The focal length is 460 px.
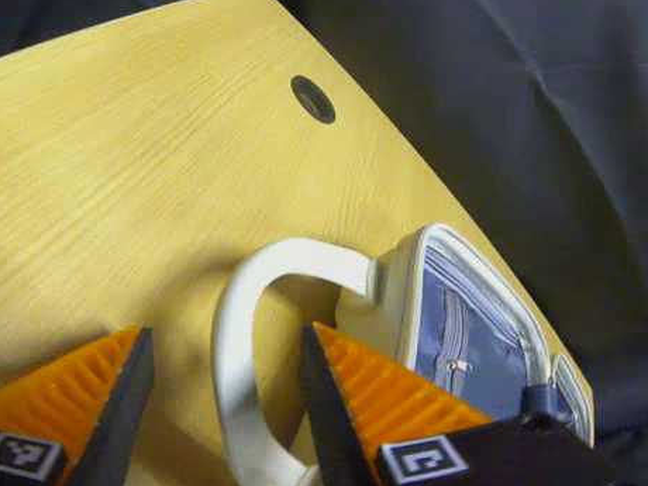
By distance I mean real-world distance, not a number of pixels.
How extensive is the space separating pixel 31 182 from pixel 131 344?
7.4cm

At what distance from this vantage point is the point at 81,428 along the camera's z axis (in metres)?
0.082

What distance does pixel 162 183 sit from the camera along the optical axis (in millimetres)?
185

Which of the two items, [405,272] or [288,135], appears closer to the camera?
[405,272]

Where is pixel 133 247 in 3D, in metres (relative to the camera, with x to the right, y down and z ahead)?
(-0.072, 0.004, 0.161)

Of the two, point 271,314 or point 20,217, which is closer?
point 20,217

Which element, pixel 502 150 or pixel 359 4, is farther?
pixel 502 150

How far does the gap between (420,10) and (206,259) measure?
1.290 ft

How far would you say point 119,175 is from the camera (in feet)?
0.547

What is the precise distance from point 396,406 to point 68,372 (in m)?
0.085

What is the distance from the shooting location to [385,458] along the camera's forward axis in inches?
3.12

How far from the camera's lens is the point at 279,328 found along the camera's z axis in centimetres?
20.7

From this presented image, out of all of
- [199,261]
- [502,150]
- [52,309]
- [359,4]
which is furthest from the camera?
[502,150]

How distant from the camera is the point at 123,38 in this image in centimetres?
19.8

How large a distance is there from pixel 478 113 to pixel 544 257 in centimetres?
27.6

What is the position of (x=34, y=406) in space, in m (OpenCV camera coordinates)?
(-0.064, 0.050, 0.085)

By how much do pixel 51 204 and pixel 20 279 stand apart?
0.035 metres

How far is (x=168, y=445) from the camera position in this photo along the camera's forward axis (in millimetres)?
138

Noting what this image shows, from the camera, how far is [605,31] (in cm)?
38.1

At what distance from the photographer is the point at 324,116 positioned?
352 millimetres

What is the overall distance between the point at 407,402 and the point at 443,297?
155 mm

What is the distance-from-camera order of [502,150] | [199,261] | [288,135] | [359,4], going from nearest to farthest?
[199,261] → [288,135] → [359,4] → [502,150]

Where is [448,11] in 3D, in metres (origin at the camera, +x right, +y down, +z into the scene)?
(0.146, -0.267, 0.405)
